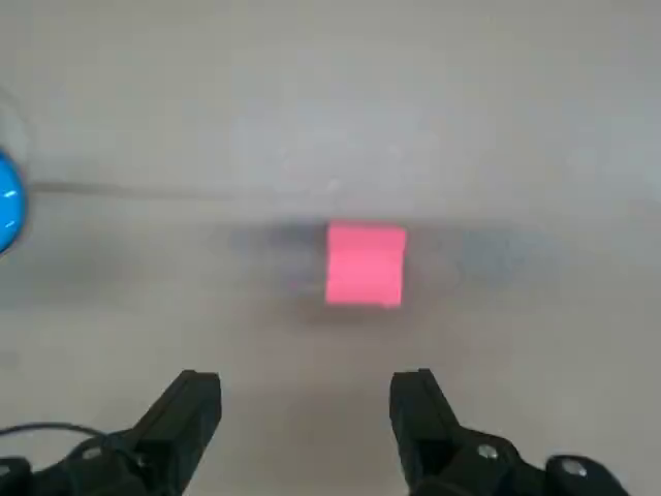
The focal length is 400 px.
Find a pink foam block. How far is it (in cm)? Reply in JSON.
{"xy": [366, 253], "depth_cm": 31.1}
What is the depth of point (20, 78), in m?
0.409
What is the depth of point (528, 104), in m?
0.407
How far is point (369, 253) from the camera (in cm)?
31.1
